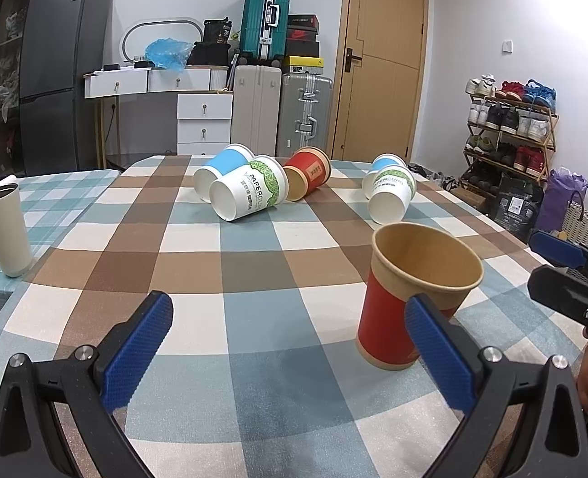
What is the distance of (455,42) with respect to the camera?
1877 mm

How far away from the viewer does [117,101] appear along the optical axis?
166.6 cm

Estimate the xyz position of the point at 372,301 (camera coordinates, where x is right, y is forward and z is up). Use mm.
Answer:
(47, 160, -38)

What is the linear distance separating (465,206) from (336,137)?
83.92 inches

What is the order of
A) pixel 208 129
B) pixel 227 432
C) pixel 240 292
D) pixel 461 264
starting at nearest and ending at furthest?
1. pixel 227 432
2. pixel 461 264
3. pixel 240 292
4. pixel 208 129

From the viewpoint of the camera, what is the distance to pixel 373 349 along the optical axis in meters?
0.17

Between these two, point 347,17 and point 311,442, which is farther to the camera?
point 347,17

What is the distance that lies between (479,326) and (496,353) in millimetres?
185

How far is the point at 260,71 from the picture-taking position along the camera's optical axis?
4.978 feet

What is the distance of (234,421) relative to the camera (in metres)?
0.13

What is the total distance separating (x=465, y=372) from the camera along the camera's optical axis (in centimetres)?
6.6

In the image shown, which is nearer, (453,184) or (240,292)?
(240,292)

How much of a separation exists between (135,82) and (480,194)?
2409mm

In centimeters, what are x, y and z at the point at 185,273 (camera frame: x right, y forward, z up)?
(-10.0, 24.3, -3.3)

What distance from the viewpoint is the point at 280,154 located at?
183.5cm

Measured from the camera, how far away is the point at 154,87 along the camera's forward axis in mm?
1372

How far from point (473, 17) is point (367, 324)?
2.97m

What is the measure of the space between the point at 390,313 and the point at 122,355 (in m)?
0.13

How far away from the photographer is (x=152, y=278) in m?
0.23

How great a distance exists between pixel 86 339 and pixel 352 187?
47.5 cm

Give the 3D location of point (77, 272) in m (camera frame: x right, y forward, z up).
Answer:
(-0.210, 0.212, -0.038)

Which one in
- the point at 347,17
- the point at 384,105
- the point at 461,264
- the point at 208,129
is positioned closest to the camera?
the point at 461,264
